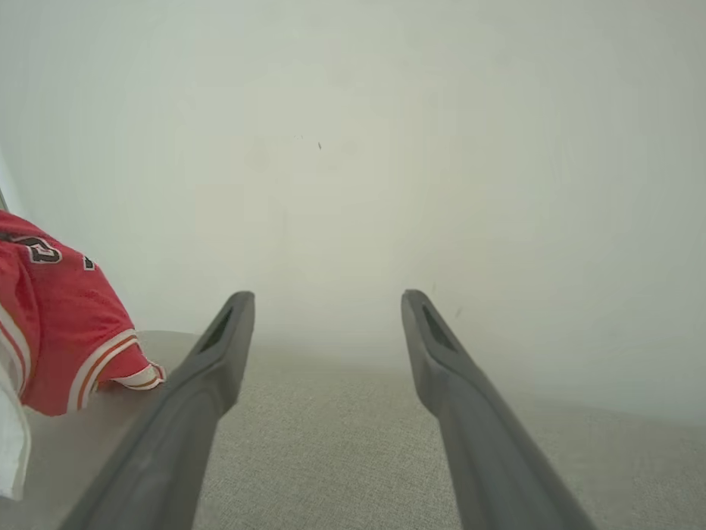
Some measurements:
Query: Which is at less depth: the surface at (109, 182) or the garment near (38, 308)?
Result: The closer one is the garment near (38, 308).
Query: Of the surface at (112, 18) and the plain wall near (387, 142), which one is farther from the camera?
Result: It would be the surface at (112, 18).
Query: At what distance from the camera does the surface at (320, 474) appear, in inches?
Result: Approximately 10.7 inches.
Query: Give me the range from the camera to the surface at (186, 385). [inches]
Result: About 3.0 inches from the camera.
